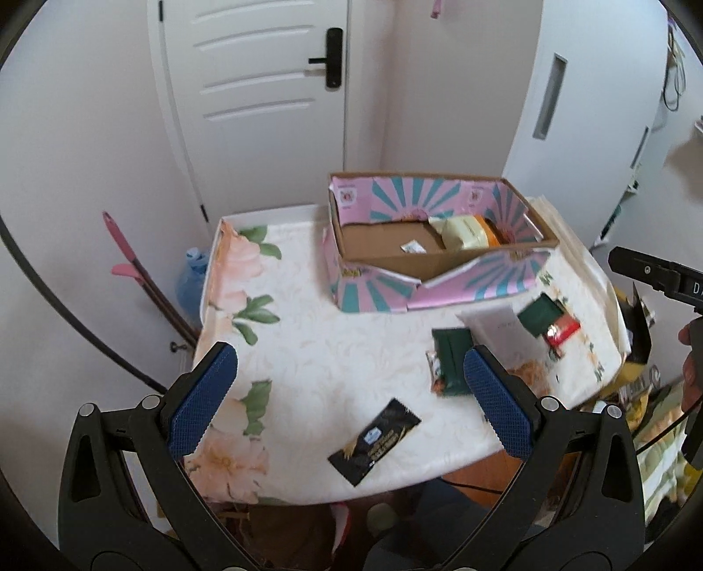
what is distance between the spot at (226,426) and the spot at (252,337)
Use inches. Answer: approx. 4.7in
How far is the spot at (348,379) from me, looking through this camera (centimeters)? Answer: approx. 28.6cm
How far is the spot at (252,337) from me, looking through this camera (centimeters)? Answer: approx. 31.4cm
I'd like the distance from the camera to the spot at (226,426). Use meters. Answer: approx. 0.235m
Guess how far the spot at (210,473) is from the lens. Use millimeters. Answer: approx. 193mm
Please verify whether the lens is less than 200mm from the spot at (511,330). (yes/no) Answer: no
